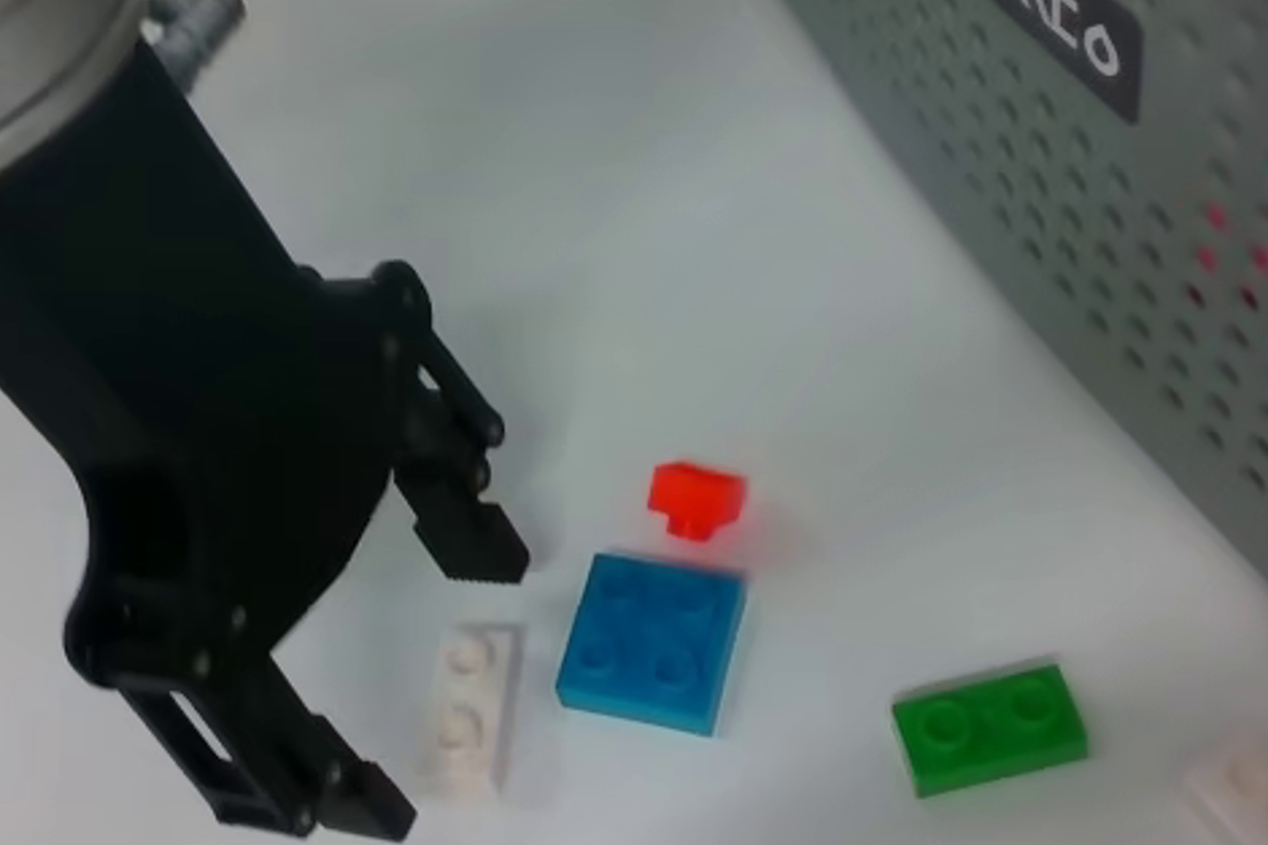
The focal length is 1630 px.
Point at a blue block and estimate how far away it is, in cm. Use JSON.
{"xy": [656, 624], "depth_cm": 32.3}
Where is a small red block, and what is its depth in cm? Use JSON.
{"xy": [700, 498], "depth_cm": 33.3}
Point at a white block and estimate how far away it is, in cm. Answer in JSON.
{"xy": [476, 657], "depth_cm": 33.6}
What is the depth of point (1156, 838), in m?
0.29
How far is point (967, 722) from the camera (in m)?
0.30
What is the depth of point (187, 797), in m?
0.34
